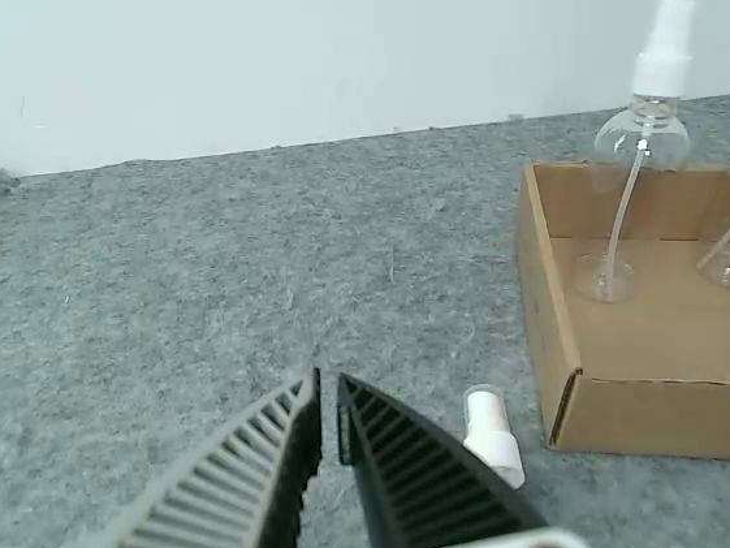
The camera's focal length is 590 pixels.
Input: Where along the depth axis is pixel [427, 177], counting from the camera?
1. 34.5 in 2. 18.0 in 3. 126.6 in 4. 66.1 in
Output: 2. 18.0 in
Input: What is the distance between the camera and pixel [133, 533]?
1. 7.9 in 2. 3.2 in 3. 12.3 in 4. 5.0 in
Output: 2. 3.2 in
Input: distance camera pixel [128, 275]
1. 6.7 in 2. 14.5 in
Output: 2. 14.5 in
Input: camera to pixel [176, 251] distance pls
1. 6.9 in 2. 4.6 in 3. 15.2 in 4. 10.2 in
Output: 3. 15.2 in
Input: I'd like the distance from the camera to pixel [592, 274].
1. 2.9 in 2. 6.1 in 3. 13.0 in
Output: 3. 13.0 in
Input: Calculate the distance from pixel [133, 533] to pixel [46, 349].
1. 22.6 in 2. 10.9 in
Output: 2. 10.9 in
